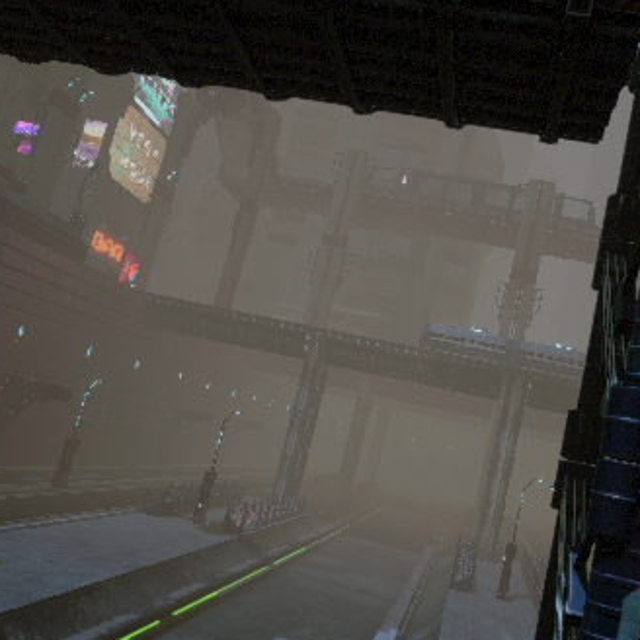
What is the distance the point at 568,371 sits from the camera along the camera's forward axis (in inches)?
1465

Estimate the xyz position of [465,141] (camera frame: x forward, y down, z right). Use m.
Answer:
(72.26, -20.68, 17.39)

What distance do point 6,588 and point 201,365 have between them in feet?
129

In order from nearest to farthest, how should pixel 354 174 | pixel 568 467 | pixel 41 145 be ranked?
pixel 568 467 < pixel 41 145 < pixel 354 174

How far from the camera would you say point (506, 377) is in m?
42.2

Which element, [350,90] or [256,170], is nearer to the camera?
[350,90]

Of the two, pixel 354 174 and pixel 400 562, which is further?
pixel 354 174

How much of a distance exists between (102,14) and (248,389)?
6071 centimetres

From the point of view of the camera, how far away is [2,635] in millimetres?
15254

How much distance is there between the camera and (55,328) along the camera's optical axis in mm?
38502

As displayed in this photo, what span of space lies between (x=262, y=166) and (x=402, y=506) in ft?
123

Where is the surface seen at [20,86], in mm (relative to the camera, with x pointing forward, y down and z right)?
(47048, -15659, -19752)

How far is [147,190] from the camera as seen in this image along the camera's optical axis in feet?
204

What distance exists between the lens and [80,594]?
18228 mm

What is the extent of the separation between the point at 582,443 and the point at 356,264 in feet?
204

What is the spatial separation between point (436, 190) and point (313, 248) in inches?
618

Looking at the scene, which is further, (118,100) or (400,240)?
(400,240)

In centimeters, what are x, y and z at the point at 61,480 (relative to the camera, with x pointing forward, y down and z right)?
(3304, 815, -1255)

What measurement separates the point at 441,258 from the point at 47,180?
4140 cm

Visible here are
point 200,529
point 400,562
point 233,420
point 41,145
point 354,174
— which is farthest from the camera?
point 233,420

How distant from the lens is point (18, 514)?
2581 cm

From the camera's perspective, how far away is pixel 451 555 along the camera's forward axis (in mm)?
39202

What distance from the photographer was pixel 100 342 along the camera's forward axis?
42.6 m
